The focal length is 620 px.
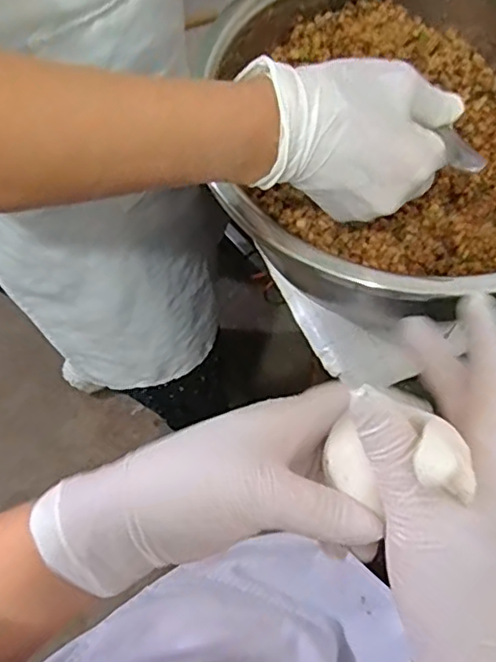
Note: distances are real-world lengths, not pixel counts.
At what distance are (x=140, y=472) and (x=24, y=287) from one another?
1.203 feet

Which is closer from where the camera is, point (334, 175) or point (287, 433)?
point (287, 433)

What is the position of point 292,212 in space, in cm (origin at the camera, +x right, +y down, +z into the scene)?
(3.1, -8.0, 42.9)

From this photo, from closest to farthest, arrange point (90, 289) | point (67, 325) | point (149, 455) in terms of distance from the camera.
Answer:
point (149, 455)
point (90, 289)
point (67, 325)

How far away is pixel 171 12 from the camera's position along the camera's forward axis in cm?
48.6

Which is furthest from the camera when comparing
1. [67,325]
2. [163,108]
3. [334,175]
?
[67,325]

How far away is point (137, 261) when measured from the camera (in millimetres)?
588

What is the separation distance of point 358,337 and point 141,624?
270 mm

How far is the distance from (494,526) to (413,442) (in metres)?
0.042

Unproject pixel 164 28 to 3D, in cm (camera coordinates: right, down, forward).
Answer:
(-6.0, -22.3, 48.5)

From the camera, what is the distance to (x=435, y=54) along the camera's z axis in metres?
0.463

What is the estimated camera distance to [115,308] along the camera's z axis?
62.7 cm

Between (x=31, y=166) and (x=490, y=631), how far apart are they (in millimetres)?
255

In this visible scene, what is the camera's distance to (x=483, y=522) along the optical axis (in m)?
0.216

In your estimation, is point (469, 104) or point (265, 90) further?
point (469, 104)

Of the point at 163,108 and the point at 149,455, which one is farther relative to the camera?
the point at 163,108

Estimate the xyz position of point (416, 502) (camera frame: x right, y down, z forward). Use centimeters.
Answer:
(6.3, 6.4, 22.4)

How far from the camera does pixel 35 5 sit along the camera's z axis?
0.397 meters

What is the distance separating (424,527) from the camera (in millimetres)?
222

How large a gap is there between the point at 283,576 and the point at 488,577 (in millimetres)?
342

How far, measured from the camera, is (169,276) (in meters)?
0.636

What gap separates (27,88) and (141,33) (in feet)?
0.775

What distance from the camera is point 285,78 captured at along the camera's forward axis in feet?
0.996
